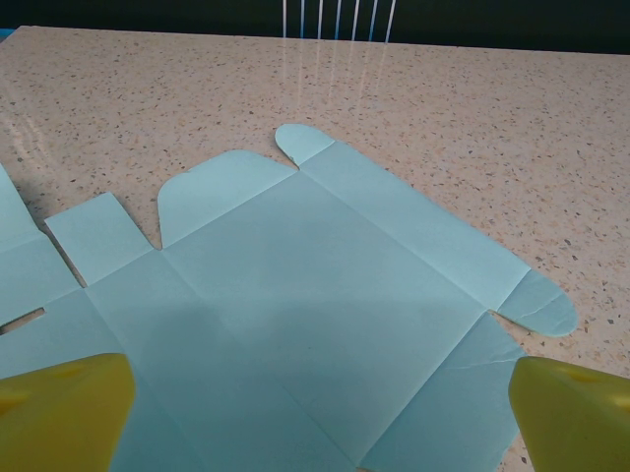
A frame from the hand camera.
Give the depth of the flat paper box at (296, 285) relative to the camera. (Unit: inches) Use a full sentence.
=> The camera sees the flat paper box at (296, 285) at a depth of 7.7 in.
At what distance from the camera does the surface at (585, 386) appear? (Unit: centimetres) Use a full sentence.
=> The surface at (585, 386) sits 7.2 cm from the camera.
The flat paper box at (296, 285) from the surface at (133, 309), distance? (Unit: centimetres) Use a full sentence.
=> The segment joining the flat paper box at (296, 285) and the surface at (133, 309) has a length of 7.9 cm.
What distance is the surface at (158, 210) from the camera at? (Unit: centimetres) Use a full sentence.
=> Measured from the camera, the surface at (158, 210) is 22.4 cm away.
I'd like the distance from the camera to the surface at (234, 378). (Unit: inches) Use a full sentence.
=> The distance between the lens and the surface at (234, 378) is 6.5 in.
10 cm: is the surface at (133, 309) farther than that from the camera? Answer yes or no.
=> Yes
